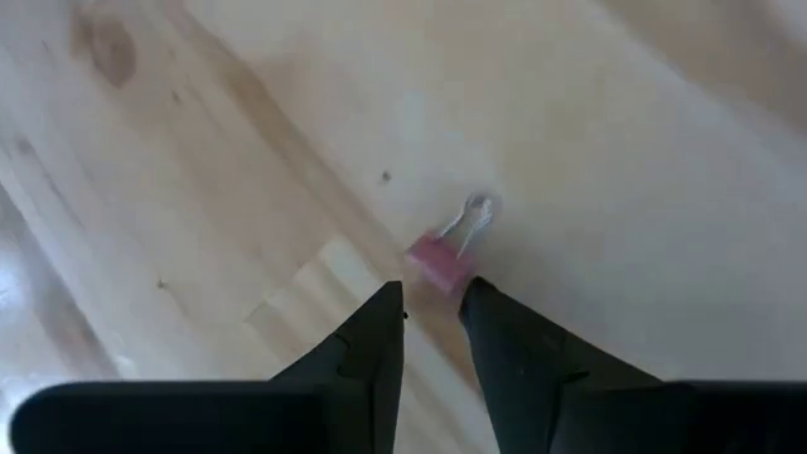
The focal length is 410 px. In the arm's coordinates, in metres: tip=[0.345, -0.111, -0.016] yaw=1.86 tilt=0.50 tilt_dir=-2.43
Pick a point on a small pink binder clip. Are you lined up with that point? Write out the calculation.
Small pink binder clip: pixel (436, 262)
Spot straight below the gripper: (444, 301)
Error right in the image ≈ 0.000 m
Error up in the image ≈ 0.010 m
Image right, in the arm's axes = (cos(yaw), sin(yaw)) = (cos(1.86), sin(1.86)) = (-0.285, 0.958)
Image up, in the arm's axes = (-sin(yaw), cos(yaw)) = (-0.958, -0.285)
Move = error right × image right + error up × image up = 0.000 × (-0.285, 0.958) + 0.010 × (-0.958, -0.285) = (-0.010, -0.003) m
New position = tip + move = (0.345, -0.111) + (-0.010, -0.003) = (0.335, -0.114) m
Distance to move = √((-0.010)² + (-0.003)²) = 0.010 m
Lined up (within 0.02 m)? 0.010 < 0.02, so yes
